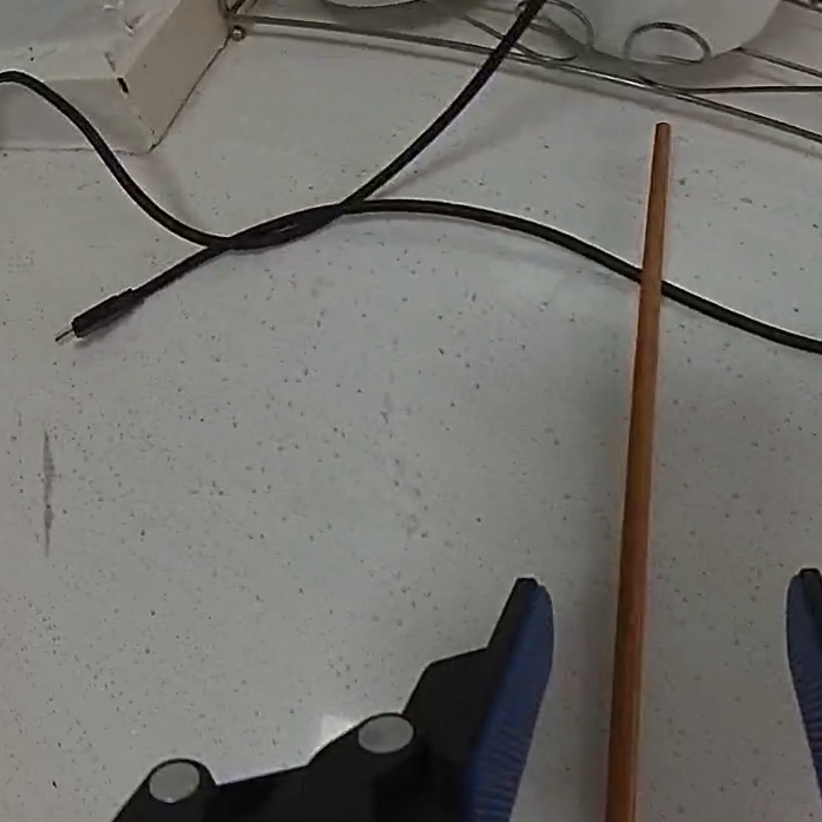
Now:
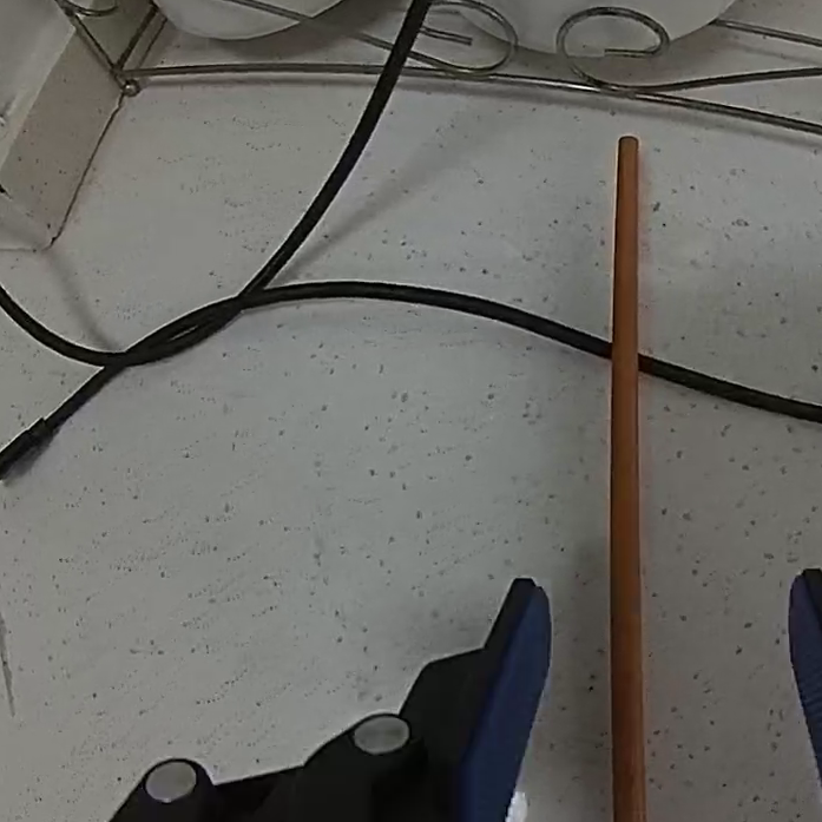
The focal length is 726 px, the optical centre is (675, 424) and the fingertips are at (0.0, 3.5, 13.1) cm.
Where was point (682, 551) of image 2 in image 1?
[686, 434]
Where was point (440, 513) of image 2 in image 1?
[495, 388]
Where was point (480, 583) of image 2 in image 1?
[524, 441]
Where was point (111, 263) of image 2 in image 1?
[209, 169]
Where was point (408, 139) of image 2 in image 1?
[489, 106]
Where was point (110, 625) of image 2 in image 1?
[169, 469]
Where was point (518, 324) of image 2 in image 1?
[572, 249]
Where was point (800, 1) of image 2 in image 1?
[803, 42]
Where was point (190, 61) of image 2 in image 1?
[298, 17]
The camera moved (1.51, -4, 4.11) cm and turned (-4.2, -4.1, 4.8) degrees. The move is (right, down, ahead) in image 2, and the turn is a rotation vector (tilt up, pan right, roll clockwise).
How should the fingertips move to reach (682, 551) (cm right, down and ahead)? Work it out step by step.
Same point in image 1: (686, 434)
Lens distortion: small
Corrected for the turn = (686, 434) rotated by (4.2, 4.1, -4.8) degrees = (737, 378)
Disparity in y = 378 − 551 = -173 px
Pixels from centre = 378 − 424 = -46 px
Depth = (focal length × move down − pixels from centre × move ahead) / disparity = (726 × (-4) − (-46) × 4.11) / (-173) = (-2904 − (-189.06)) / (-173) = -2714.94 / (-173) = 15.7 cm
Right of the camera = (x − centre x) × depth / focal length = (682 − 675) × 15.7 / 726 = 0.2 cm
Down from the camera = (y − centre y) × depth / focal length = (551 − 424) × 15.7 / 726 = 2.7 cm
From the fingertips = (right, down, depth) − fingertips = (0.2, 2.7, 15.7) − (0.0, 3.5, 13.1) = (0.2, -0.8, 2.6) cm
Between the fingers? no
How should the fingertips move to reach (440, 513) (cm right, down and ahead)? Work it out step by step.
Same point in image 1: (495, 388)
Lens distortion: small
Corrected for the turn = (495, 388) rotated by (4.2, 4.1, -4.8) degrees = (544, 348)
Disparity in y = 348 − 513 = -165 px
Pixels from centre = 348 − 424 = -76 px
Depth = (focal length × move down − pixels from centre × move ahead) / disparity = (726 × (-4) − (-76) × 4.11) / (-165) = (-2904 − (-312.36)) / (-165) = -2591.64 / (-165) = 15.7 cm
Right of the camera ≈ -5.3 cm
Down from the camera ≈ 2.0 cm
From the fingertips = (right, down, depth) − fingertips = (-5.3, 2.0, 15.7) − (0.0, 3.5, 13.1) = (-5.3, -1.5, 2.6) cm
Between the fingers? no
